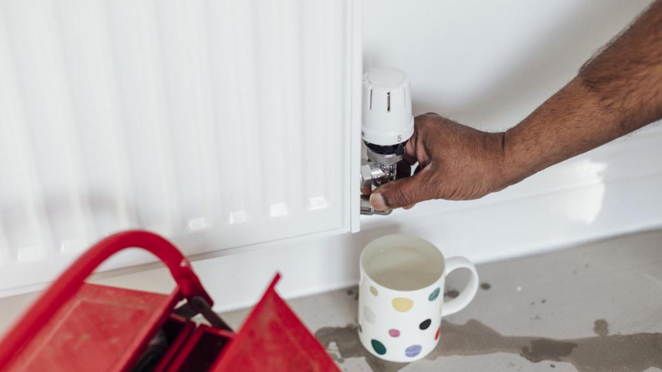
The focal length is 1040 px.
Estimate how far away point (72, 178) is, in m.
0.860
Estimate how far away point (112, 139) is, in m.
0.849
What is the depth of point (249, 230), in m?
0.942
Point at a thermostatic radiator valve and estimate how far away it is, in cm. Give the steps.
Pixel: (384, 128)
Opposite edges: (374, 213), (391, 69)
Size in pixels = sqrt((391 - 374)**2 + (213 - 69)**2) = 145 px
True size ~ 12.7 cm
Depth = focal length * true size / size in pixels = 1040 * 12.7 / 145 = 91.1 cm
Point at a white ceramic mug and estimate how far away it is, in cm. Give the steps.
Pixel: (406, 296)
Opposite edges: (390, 361), (421, 239)
Size in pixels = sqrt((421 - 390)**2 + (361 - 239)**2) = 126 px
True size ~ 12.6 cm
Depth = focal length * true size / size in pixels = 1040 * 12.6 / 126 = 104.0 cm
